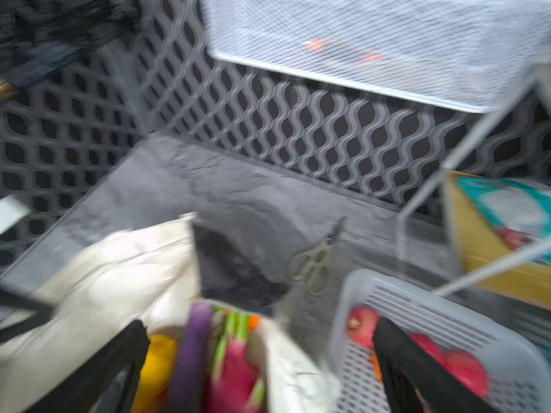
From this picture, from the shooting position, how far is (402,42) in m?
0.26

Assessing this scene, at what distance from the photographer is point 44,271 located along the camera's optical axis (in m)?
0.45

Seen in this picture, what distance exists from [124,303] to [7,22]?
524 mm

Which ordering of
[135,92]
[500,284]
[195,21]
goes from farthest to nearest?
[135,92] > [195,21] > [500,284]

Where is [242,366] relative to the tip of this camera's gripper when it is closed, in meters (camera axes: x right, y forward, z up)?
(-0.039, 0.223, -0.156)

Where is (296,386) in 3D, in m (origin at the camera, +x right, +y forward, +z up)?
(0.019, 0.222, -0.158)

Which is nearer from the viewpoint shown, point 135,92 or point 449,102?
point 449,102

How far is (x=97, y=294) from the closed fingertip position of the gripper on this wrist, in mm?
265

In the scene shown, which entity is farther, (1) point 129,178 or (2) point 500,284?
(1) point 129,178

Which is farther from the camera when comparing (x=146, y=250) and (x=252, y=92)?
(x=252, y=92)

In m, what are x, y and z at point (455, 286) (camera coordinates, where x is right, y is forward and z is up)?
(0.244, 0.333, -0.102)

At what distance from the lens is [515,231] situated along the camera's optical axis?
0.33 metres

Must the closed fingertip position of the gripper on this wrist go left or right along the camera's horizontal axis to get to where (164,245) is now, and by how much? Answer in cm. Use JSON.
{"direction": "left", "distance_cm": 11.7}

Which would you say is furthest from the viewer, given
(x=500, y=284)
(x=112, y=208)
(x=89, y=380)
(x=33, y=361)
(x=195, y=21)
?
(x=112, y=208)

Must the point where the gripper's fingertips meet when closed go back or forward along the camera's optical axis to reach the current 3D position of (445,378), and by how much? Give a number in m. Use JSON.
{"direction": "back", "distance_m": 0.027}

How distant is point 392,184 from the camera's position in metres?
0.58

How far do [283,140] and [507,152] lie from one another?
1.423 ft

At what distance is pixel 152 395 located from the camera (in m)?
0.29

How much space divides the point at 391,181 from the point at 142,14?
677 mm

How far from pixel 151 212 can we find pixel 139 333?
52.0cm

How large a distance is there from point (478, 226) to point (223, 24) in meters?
0.47

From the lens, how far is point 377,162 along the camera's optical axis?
55.0cm

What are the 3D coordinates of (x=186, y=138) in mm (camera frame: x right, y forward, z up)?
(-278, 695, 198)

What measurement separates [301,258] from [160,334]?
0.933ft

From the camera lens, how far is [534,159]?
0.43 meters

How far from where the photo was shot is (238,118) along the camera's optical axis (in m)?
0.60

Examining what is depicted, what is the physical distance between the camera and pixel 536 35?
230 mm
